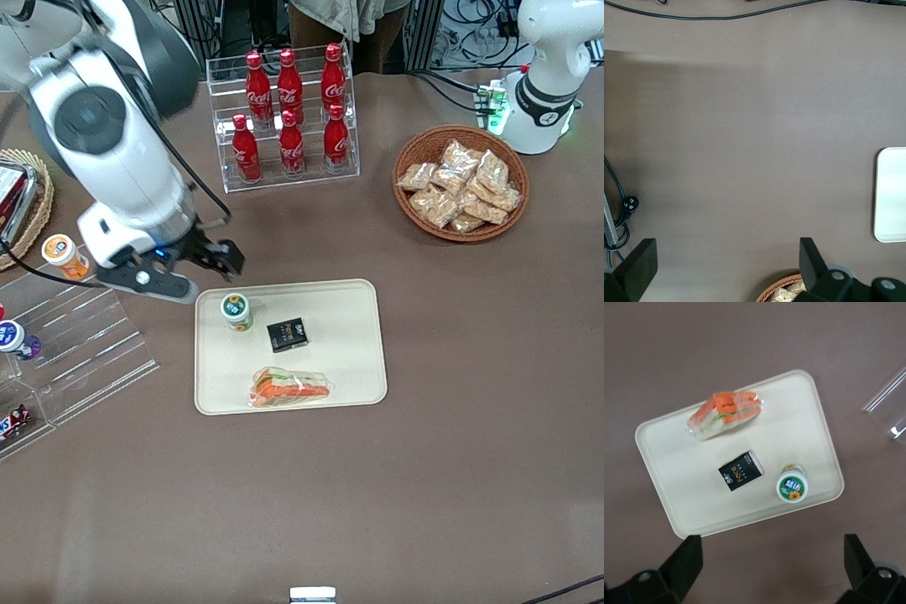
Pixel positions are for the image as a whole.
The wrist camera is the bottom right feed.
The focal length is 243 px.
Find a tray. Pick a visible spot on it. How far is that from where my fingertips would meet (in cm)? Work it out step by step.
Where the fingertips would meet: at (775, 536), depth ≈ 15.5 cm
Tray: at (667, 478), depth ≈ 51.3 cm
Forward = object depth − fingertip depth = 51.3 − 15.5 = 35.8 cm
Right of the fingertips ≈ -25.1 cm
Down from the fingertips ≈ 0.0 cm
Distance = √(forward² + right² + down²) = √(35.8² + (-25.1)² + 0.0²) = 43.7 cm
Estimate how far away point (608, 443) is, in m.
0.509
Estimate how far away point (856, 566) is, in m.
0.111
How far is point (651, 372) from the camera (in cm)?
47.9
